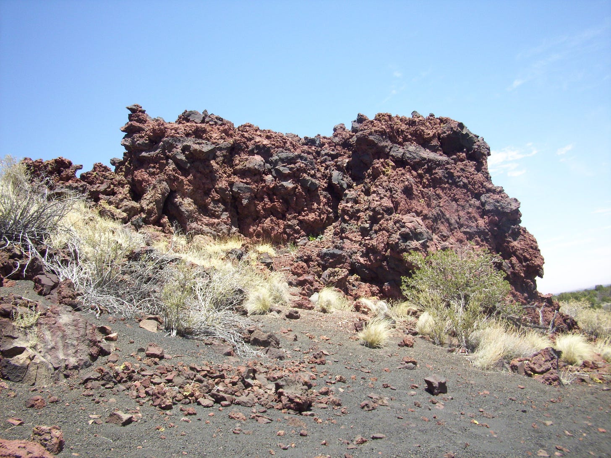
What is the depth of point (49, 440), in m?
2.893
